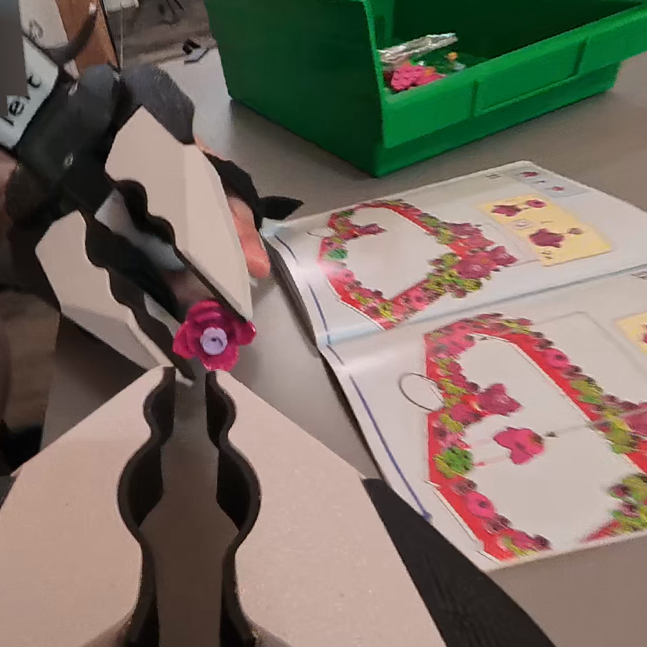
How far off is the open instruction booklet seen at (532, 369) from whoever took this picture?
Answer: Approximately 244 mm.
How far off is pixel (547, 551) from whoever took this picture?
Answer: Approximately 184 mm.
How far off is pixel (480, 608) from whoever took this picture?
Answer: Approximately 74 mm.
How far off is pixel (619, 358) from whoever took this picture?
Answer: Approximately 247 mm.
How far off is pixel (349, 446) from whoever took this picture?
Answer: Approximately 223 mm.
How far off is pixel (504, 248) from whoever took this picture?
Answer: Approximately 308 mm.
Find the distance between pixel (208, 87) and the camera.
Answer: 639 mm, roughly.
